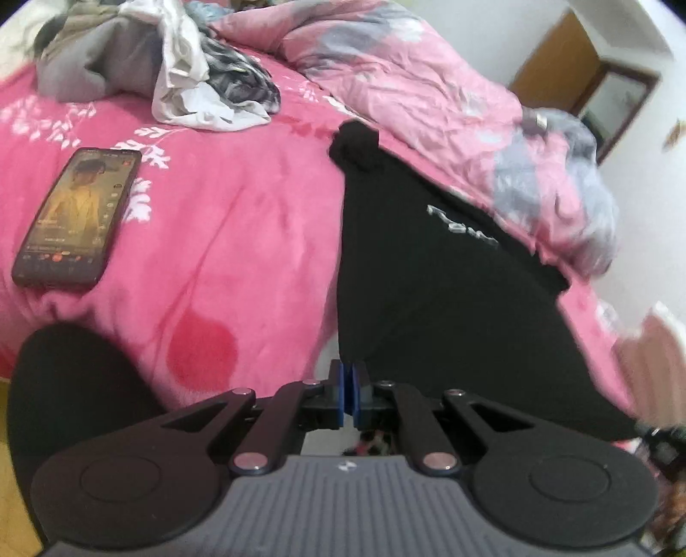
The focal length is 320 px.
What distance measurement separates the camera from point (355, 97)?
0.711 metres

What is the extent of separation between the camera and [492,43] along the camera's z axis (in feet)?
5.567

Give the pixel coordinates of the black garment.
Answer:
(429,279)

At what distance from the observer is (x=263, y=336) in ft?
0.639

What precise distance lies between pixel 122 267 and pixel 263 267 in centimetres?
10.3

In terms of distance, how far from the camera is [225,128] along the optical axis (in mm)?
341

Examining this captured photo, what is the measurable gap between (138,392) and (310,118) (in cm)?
53.9

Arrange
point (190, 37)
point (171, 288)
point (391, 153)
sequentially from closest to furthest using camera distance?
point (171, 288) < point (190, 37) < point (391, 153)

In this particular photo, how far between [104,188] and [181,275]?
0.359 feet

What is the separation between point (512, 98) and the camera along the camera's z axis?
822 mm

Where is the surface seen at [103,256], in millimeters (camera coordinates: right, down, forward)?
(-153, -21, 156)

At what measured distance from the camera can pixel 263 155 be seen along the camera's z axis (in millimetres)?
345

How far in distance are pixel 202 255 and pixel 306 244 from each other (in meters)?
0.094

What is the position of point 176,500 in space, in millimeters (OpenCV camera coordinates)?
(-30, 38, 41)

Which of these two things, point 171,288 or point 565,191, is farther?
point 565,191

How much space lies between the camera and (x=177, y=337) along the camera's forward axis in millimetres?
165

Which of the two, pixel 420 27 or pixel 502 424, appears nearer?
pixel 502 424

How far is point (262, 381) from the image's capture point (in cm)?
18.0
